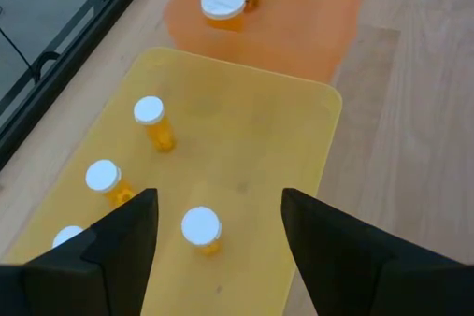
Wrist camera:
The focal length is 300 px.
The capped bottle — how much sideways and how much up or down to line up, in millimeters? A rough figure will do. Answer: left: 6 mm, then down: 66 mm
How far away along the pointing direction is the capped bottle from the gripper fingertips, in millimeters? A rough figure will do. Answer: 77 mm
